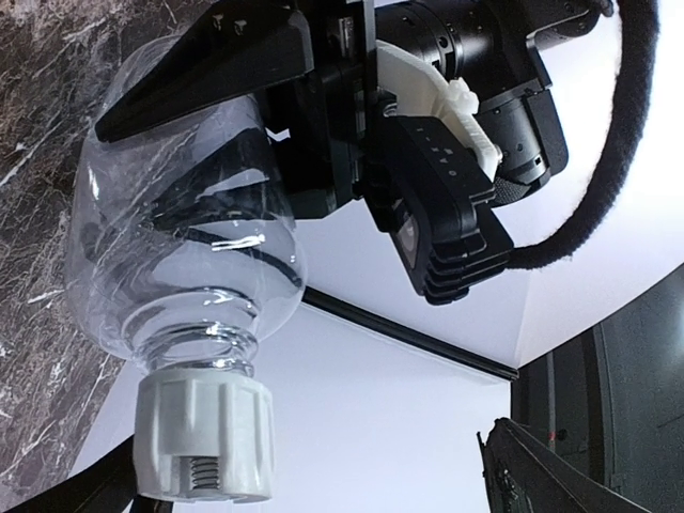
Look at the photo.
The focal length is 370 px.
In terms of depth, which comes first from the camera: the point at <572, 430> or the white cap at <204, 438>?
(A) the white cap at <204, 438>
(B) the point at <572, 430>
A
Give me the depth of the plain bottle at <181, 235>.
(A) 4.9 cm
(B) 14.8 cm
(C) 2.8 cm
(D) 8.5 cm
D
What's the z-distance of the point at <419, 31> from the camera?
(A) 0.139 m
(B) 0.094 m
A
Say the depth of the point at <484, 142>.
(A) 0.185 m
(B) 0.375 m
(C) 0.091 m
C
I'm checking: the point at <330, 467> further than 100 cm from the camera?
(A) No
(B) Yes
A
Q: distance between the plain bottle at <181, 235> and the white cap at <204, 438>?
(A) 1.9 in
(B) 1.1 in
A
